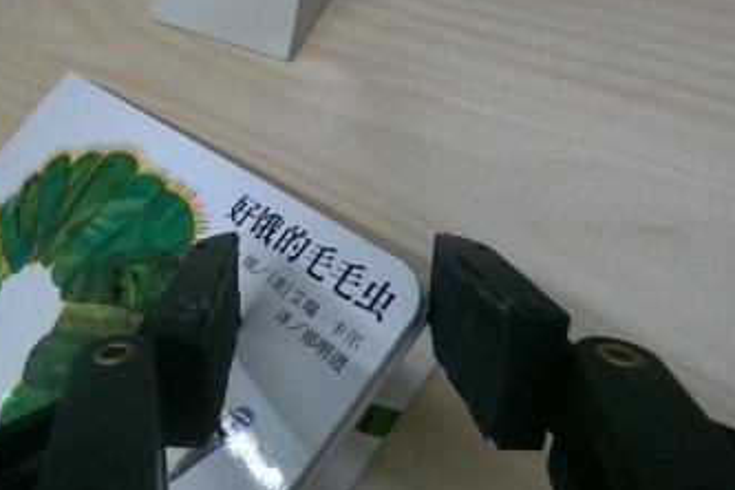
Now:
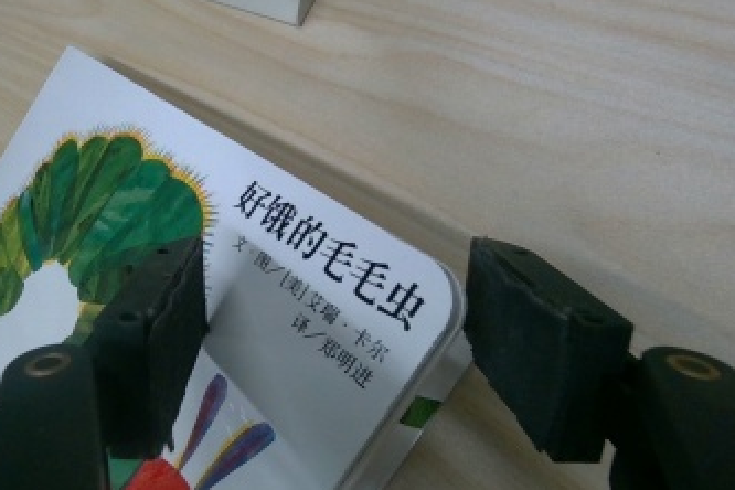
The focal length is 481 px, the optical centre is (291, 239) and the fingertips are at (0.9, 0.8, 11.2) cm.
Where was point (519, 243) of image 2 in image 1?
[477, 239]
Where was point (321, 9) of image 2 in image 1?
[308, 49]
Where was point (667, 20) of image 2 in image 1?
[592, 69]
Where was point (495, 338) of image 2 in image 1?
[452, 330]
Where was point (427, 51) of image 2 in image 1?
[400, 85]
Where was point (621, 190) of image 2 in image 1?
[561, 199]
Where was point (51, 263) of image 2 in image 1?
[34, 266]
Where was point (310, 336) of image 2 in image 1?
[292, 327]
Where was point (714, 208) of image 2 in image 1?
[634, 212]
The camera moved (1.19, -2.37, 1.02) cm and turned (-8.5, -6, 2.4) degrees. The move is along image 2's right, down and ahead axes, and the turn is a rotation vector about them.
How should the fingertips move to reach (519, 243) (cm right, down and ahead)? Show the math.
Match in image 1: (477, 239)
Lens distortion: small
With the camera's turn undone = (477, 239) rotated by (8.5, 6, -2.4) degrees = (539, 156)
Disparity in y = 156 - 243 = -87 px
Pixels from centre = 156 - 239 = -83 px
Depth = (focal length × move down - pixels from centre × move ahead) / disparity = (481 × (-2.37) - (-83) × 1.02) / (-87) = (-1139.97 - (-84.66)) / (-87) = -1055.31 / (-87) = 12.1 cm
Right of the camera = (x - centre x) × depth / focal length = (519 - 291) × 12.1 / 481 = 5.7 cm
Down from the camera = (y - centre y) × depth / focal length = (243 - 239) × 12.1 / 481 = 0.1 cm
From the fingertips = (right, down, depth) - fingertips = (5.7, 0.1, 12.1) - (0.9, 0.8, 11.2) = (4.8, -0.7, 0.9) cm
Would closing now pinch that exact spot? maybe
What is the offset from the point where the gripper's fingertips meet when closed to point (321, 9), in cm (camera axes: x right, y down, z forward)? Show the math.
Match in image 1: (308, 49)
Lens distortion: small
With the camera's turn undone = (308, 49) rotated by (8.5, 6, -2.4) degrees = (352, -43)
Disparity in y = -43 - 9 = -52 px
Pixels from centre = -43 - 239 = -282 px
Depth = (focal length × move down - pixels from centre × move ahead) / disparity = (481 × (-2.37) - (-282) × 1.02) / (-52) = (-1139.97 - (-287.64)) / (-52) = -852.33 / (-52) = 16.4 cm
Right of the camera = (x - centre x) × depth / focal length = (321 - 291) × 16.4 / 481 = 1.0 cm
Down from the camera = (y - centre y) × depth / focal length = (9 - 239) × 16.4 / 481 = -7.8 cm
From the fingertips = (right, down, depth) - fingertips = (1.0, -7.8, 16.4) - (0.9, 0.8, 11.2) = (0.1, -8.6, 5.2) cm
Would closing now pinch that exact spot? no
